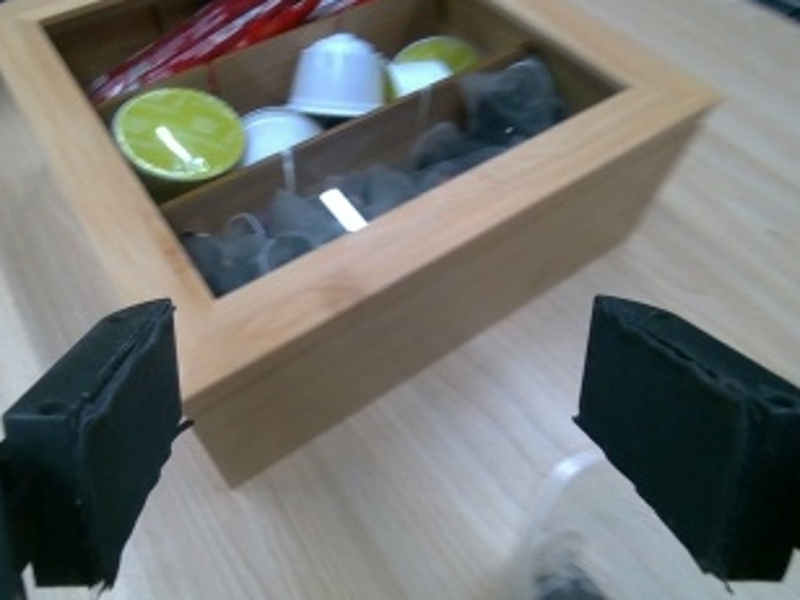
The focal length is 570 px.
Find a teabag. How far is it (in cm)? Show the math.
Location: (510, 97)
Opposite edges: (469, 117), (553, 92)
Apparent span = √((553 − 469)² + (117 − 92)²) = 88 px
Physical span ≈ 4.0 cm
Depth = focal length × physical span / apparent span = 570 × 4.0 / 88 = 25.9 cm
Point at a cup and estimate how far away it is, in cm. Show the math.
Location: (341, 66)
Opposite edges: (294, 75), (383, 75)
Apparent span = 383 − 294 = 89 px
Physical span ≈ 4.1 cm
Depth = focal length × physical span / apparent span = 570 × 4.1 / 89 = 26.3 cm
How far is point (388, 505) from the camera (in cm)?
21.7
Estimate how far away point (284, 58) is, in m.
0.273
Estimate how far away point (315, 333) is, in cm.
16.8
